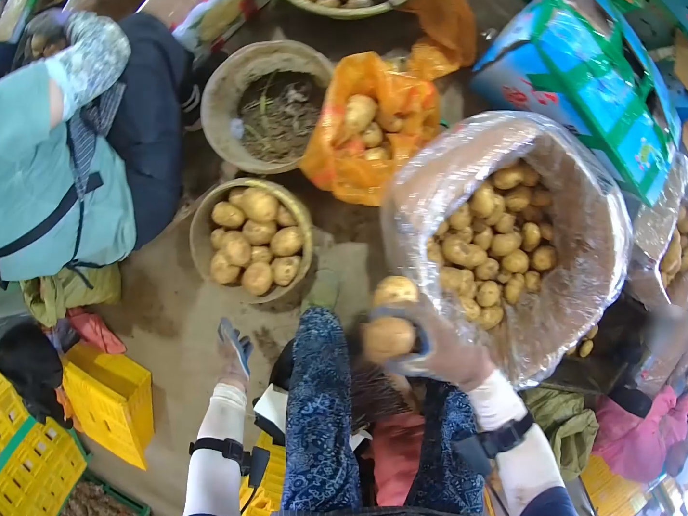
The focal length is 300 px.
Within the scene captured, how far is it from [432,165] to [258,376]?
86.9 cm

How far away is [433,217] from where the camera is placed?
42.7 cm

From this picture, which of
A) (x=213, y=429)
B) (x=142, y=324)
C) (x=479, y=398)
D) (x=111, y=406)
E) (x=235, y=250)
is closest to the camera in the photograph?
(x=479, y=398)

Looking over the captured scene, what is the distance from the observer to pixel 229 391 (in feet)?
1.384

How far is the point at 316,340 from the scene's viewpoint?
29.08 inches

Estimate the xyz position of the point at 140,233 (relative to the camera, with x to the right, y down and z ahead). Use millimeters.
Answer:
(-379, -45, 457)

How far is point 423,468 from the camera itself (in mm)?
496

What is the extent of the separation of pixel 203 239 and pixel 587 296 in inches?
34.35

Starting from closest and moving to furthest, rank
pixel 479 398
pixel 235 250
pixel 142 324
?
pixel 479 398
pixel 235 250
pixel 142 324

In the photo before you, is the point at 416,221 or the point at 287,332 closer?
the point at 416,221

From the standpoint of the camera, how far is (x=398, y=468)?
73.2 cm

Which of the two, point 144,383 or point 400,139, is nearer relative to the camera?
point 400,139

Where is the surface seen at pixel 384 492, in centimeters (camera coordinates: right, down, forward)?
(12.5, 72.5, 69.6)

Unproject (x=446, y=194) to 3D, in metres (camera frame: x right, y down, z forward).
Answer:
(0.153, -0.095, 0.420)

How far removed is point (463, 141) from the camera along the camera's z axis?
1.410 ft

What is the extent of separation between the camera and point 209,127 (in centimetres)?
48.6

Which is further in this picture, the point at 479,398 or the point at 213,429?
the point at 213,429

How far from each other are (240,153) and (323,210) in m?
0.283

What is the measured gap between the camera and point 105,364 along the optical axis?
81.4 centimetres

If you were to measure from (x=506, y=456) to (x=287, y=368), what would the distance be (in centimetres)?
65.5

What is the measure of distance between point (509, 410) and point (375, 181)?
47.1 centimetres

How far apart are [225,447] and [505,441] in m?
0.370

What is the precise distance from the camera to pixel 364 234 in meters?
0.803
